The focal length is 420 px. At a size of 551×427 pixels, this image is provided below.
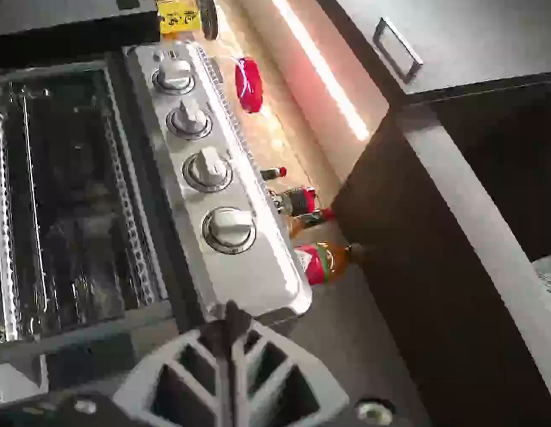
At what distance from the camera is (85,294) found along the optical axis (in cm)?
35.4

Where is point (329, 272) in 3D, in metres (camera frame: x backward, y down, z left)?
(-0.618, 0.086, -0.083)

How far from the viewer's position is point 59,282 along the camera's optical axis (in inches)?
14.00

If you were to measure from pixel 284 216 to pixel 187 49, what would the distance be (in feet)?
0.892

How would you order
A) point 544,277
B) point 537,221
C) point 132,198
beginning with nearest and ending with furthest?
point 132,198, point 544,277, point 537,221

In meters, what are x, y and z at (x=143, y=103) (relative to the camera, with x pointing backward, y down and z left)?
(-0.451, -0.126, 0.148)

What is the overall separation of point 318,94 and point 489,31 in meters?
0.343

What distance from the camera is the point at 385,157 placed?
66.5cm

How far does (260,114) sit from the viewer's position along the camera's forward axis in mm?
974

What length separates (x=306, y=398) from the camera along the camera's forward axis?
8.6 centimetres

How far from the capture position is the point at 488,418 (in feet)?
1.844

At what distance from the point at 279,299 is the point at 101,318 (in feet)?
0.517

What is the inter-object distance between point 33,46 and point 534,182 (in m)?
0.911

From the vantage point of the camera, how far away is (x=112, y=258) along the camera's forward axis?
0.379m

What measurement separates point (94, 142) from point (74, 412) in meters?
0.431

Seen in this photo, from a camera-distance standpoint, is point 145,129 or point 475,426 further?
point 475,426

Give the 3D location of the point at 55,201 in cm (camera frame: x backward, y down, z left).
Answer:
(-40.2, -1.4, 22.7)

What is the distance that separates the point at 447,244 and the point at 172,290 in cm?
39.3

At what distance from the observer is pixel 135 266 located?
1.238 feet

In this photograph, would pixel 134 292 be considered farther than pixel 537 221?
No

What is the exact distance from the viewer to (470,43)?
0.681 m

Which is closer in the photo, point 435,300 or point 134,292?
point 134,292

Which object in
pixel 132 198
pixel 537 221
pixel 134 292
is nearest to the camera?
pixel 134 292
